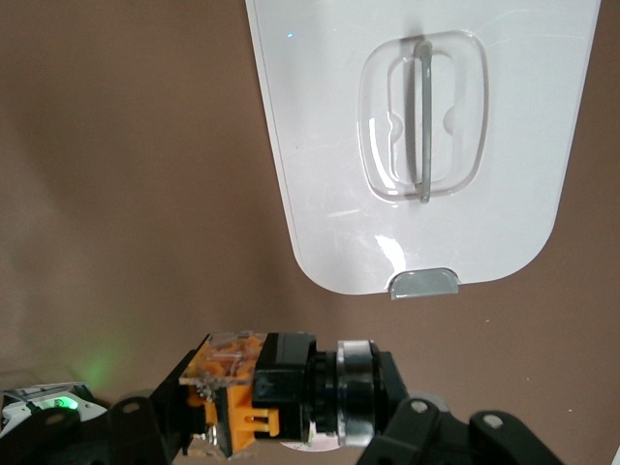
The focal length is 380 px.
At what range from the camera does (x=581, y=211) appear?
0.490 m

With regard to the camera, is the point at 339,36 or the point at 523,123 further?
the point at 523,123

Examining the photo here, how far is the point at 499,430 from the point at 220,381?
3.27 inches

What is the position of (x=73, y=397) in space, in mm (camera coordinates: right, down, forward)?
(-436, 292, 675)

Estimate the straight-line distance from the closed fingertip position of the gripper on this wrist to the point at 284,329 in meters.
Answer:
0.442

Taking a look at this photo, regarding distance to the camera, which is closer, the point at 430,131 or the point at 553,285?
the point at 430,131

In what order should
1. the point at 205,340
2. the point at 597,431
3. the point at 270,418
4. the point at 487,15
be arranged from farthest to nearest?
the point at 597,431 → the point at 487,15 → the point at 205,340 → the point at 270,418

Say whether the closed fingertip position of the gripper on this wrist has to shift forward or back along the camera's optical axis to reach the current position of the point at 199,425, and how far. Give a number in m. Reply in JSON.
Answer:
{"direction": "back", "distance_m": 0.035}

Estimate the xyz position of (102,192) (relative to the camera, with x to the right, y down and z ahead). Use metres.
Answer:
(-0.274, -0.058, 0.485)

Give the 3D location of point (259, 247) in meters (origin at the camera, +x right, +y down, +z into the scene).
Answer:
(-0.075, 0.015, 0.521)

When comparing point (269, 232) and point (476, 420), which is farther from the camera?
point (269, 232)

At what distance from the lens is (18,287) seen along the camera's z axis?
1.849 ft

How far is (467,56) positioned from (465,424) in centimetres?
25.1

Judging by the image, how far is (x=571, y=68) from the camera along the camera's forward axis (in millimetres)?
270

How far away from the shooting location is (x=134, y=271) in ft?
1.792

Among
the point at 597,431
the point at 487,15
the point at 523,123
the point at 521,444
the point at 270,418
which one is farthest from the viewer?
the point at 597,431

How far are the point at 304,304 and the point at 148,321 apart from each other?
251 millimetres

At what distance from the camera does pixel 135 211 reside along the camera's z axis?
498mm

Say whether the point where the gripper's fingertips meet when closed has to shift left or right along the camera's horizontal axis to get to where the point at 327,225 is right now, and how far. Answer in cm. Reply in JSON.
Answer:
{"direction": "right", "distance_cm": 2.3}

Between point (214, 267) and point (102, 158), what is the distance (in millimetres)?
201

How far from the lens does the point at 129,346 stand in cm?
62.1

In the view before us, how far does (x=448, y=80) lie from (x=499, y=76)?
0.037 meters

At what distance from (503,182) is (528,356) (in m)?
0.438

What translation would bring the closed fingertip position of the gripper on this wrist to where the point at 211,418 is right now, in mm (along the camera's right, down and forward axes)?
(-23, -2, -41)

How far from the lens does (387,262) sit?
0.352 m

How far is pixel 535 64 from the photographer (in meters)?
0.269

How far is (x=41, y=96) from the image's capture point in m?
0.429
